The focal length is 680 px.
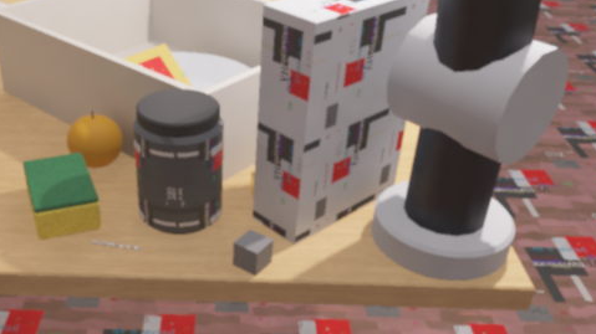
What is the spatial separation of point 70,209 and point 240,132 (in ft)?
0.712

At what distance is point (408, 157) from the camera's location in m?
0.863

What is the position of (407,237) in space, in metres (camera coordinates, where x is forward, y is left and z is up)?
(0.655, -0.103, -0.067)

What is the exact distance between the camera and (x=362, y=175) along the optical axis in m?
0.728

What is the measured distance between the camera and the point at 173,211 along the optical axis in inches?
26.17

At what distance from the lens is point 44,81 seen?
2.860 ft

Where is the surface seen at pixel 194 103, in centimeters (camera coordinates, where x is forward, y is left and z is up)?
(66.0, 10.1, 6.2)

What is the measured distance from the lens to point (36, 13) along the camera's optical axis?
941mm

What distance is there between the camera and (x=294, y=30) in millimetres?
590

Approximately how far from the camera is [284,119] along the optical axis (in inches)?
25.04

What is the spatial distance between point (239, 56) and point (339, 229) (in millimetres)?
424

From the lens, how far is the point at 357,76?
25.43 inches

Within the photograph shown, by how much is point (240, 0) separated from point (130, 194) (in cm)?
39.1

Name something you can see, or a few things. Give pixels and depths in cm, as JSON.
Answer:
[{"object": "sponge", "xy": [61, 195], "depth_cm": 66.1}, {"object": "jar", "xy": [179, 160], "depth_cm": 63.6}, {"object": "box", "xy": [330, 101], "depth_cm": 63.0}, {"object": "cube", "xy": [253, 252], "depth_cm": 62.9}]
